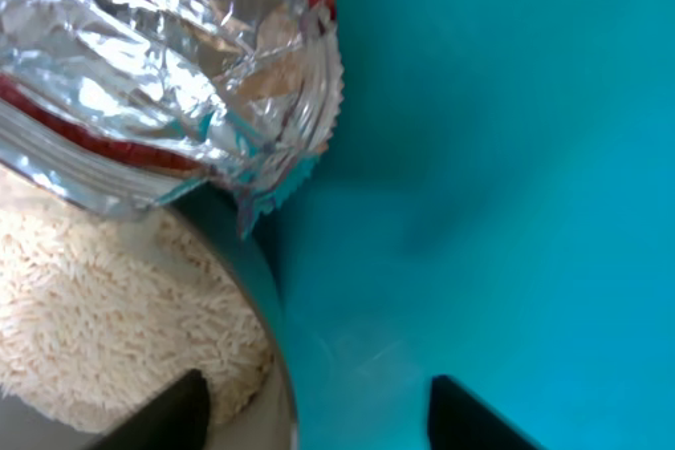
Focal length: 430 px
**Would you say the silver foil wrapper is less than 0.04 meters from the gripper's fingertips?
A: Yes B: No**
B

